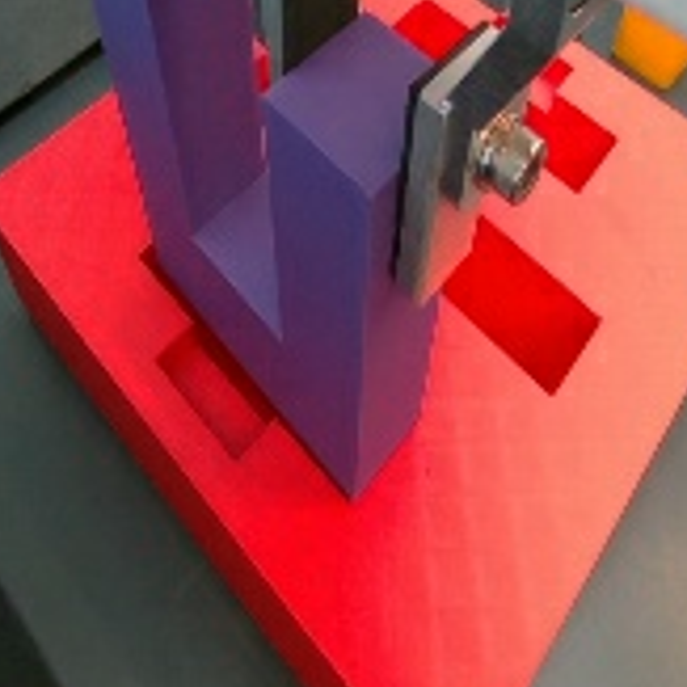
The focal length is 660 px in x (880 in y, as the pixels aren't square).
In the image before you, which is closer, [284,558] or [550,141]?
[284,558]

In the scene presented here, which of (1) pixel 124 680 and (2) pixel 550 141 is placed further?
(2) pixel 550 141

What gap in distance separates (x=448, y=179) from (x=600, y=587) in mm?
178

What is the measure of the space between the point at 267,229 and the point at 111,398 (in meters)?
0.079

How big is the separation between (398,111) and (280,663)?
159mm

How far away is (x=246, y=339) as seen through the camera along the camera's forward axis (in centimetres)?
20.2

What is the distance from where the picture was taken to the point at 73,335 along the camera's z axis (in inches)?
9.06

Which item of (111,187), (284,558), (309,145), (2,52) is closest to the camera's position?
(309,145)

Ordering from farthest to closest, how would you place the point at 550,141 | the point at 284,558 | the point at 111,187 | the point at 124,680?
the point at 550,141, the point at 111,187, the point at 124,680, the point at 284,558

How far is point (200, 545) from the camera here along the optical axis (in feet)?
0.797

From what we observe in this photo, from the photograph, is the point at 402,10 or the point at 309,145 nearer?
the point at 309,145

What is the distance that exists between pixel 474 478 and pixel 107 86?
0.265m

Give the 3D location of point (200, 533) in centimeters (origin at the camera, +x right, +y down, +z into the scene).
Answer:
(-5.0, 5.0, 23.0)

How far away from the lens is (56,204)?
0.808 feet

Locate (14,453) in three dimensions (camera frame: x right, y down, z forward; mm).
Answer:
(-132, 33, 260)

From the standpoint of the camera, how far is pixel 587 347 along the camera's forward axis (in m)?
0.230

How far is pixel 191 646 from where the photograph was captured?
23.1 centimetres

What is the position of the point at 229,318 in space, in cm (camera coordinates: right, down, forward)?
(-3.6, -0.6, 20.5)

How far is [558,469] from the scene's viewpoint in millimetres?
209

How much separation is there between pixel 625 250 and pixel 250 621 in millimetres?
173

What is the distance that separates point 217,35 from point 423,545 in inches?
4.81

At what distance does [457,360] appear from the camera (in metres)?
0.225

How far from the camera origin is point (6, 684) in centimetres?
19.5
